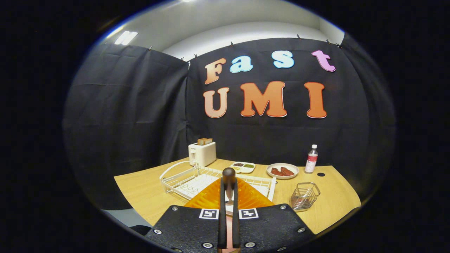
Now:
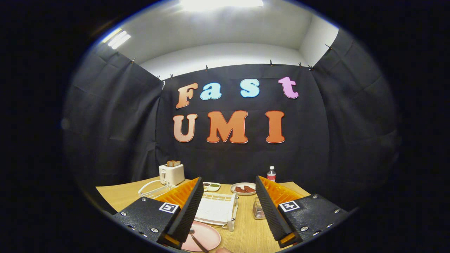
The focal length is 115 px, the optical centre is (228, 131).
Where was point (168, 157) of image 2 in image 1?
[200, 135]
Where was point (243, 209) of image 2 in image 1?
[279, 197]
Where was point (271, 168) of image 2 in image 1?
[314, 146]
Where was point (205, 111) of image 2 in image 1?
[237, 84]
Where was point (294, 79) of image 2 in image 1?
[326, 53]
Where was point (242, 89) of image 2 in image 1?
[274, 60]
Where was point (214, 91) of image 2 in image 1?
[244, 63]
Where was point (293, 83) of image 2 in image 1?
[327, 57]
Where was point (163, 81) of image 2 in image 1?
[188, 62]
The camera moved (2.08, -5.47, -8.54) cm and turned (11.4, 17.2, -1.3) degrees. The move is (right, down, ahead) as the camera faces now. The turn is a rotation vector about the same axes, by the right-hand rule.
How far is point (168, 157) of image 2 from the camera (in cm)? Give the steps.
Same point in image 1: (200, 135)
Lens distortion: too large to triangulate
Depth ≈ 97.5 cm
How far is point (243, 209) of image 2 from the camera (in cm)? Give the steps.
Same point in image 1: (279, 197)
Lens distortion: too large to triangulate
Depth ≈ 40.5 cm
